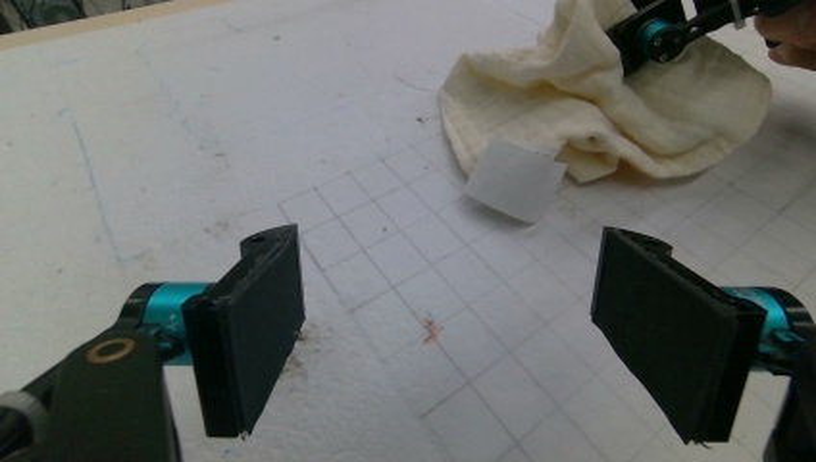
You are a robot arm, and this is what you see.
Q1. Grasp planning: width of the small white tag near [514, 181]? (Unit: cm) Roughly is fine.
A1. 4

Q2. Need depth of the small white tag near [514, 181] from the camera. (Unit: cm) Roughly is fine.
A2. 19

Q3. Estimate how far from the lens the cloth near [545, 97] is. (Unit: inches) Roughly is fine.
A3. 9

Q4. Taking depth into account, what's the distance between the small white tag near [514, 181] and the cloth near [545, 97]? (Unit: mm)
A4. 65

